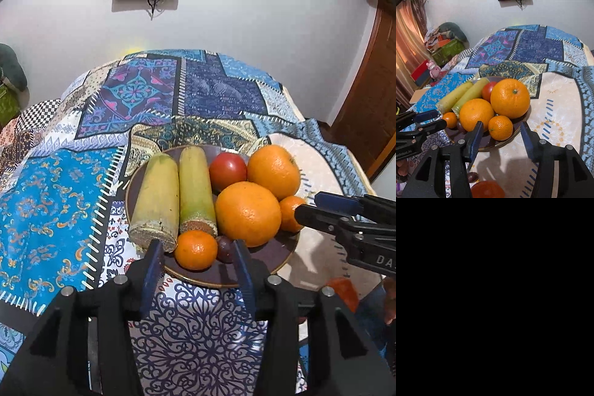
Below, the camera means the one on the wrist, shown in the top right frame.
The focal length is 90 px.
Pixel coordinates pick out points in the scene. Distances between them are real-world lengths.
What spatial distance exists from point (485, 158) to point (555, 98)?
17.0 cm

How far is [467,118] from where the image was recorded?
145 mm

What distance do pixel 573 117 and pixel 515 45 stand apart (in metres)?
0.364

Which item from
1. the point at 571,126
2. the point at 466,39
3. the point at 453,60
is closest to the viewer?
the point at 571,126

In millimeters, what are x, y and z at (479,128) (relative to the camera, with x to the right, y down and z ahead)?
(-17, 32, 100)

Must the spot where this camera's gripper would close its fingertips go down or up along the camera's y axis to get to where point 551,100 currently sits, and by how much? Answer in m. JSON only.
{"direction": "up", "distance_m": 0.037}

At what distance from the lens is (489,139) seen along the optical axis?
0.487 feet

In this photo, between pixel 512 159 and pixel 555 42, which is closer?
pixel 512 159

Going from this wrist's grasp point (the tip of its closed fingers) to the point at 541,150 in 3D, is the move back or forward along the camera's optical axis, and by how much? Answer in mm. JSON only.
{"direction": "back", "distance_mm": 66}

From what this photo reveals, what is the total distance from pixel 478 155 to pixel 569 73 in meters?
0.272

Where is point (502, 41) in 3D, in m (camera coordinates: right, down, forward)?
(0.032, -0.280, 0.401)

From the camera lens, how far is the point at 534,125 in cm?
14.9

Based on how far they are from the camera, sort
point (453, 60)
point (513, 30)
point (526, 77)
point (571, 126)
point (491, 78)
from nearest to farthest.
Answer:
point (571, 126) → point (526, 77) → point (491, 78) → point (513, 30) → point (453, 60)

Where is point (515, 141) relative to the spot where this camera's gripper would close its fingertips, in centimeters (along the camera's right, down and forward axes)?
(2.2, 3.1, 1.2)

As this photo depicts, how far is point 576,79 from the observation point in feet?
0.527

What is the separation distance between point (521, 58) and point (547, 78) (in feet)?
0.565

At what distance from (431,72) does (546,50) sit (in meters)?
1.024

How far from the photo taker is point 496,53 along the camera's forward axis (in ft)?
1.234

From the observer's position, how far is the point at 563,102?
0.140 m

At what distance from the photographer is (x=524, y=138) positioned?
0.089 meters

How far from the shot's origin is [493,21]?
3.241 ft

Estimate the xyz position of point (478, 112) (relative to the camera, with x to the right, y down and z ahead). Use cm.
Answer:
(-2.7, 2.0, 14.5)

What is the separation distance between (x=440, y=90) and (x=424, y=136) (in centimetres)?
25.2

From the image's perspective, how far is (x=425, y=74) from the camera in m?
0.817

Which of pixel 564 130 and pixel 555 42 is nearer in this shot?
pixel 564 130

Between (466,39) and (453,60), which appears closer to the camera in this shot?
(453,60)

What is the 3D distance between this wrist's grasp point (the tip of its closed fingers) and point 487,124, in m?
0.027
